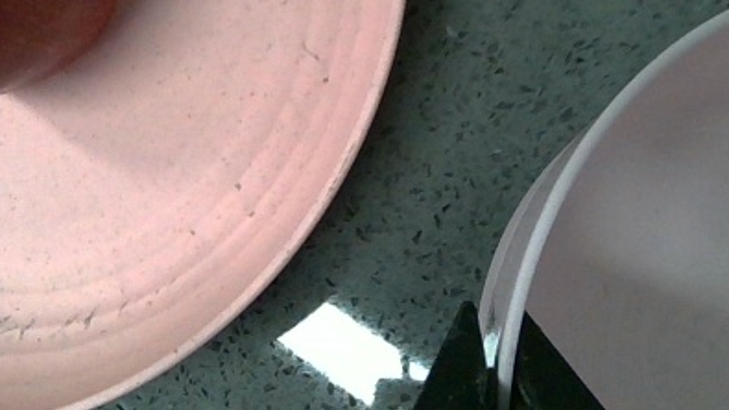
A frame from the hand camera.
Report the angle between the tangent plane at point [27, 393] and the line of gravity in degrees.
Approximately 39 deg
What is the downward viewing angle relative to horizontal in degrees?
Approximately 75 deg
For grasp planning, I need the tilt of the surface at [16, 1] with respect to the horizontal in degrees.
Approximately 86 deg
